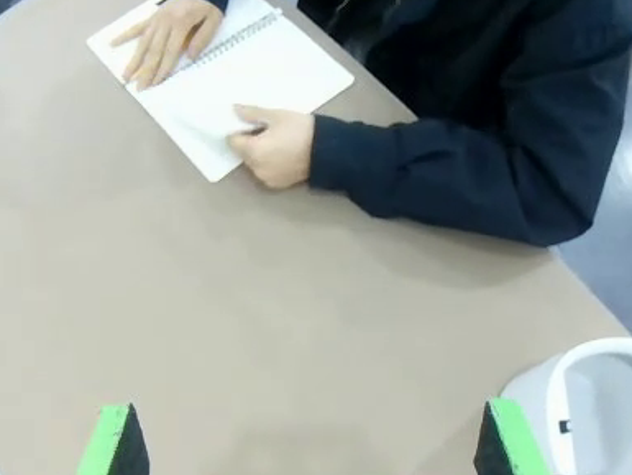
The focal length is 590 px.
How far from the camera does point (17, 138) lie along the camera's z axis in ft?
2.15

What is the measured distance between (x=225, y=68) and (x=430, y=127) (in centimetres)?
26.5

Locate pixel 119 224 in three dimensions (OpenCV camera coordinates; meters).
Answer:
(-0.210, -0.016, 0.616)

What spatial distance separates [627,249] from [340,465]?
1429mm

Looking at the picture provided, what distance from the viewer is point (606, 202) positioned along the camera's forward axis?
1678 millimetres

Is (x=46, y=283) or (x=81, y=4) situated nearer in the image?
(x=46, y=283)

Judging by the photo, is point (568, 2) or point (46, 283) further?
point (46, 283)

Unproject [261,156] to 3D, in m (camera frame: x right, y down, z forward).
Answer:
(-0.054, -0.080, 0.591)

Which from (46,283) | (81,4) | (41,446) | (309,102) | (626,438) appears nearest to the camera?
(626,438)

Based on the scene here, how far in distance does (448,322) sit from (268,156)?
0.24 metres

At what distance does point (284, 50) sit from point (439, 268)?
325 mm

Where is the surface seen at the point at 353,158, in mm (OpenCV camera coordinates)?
(36, -77, 582)

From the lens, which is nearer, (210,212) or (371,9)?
(210,212)

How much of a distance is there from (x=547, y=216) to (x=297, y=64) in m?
0.34

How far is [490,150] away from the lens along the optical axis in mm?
578

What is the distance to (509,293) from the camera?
60.0cm

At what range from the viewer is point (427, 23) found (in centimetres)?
64.7

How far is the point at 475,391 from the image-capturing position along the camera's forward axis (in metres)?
0.56

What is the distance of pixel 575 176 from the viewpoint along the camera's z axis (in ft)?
1.78

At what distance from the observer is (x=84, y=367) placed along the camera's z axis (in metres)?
0.56

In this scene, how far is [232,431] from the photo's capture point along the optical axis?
1.774 feet

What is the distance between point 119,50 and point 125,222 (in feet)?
0.79

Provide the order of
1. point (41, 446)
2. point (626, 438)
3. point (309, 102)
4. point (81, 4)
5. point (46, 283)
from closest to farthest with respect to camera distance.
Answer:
1. point (626, 438)
2. point (41, 446)
3. point (46, 283)
4. point (309, 102)
5. point (81, 4)
